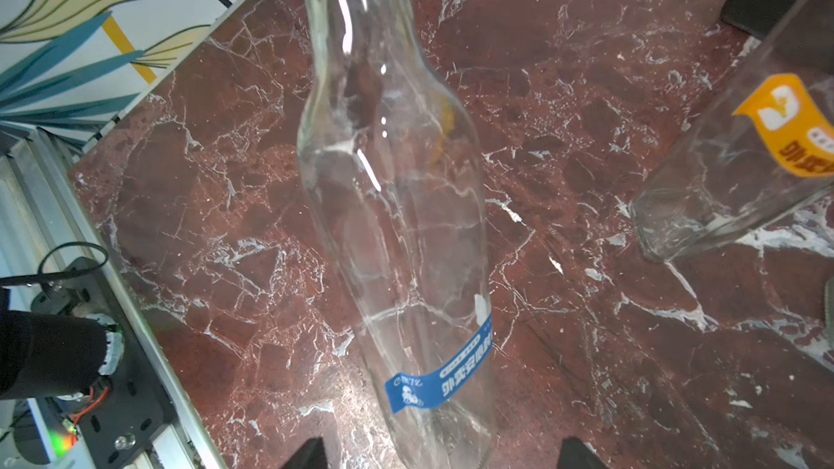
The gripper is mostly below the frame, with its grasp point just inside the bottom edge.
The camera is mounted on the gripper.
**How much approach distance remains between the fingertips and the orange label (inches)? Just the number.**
2.3

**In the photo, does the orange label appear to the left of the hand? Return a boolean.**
false

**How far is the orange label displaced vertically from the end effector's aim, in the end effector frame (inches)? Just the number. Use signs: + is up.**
+3.0

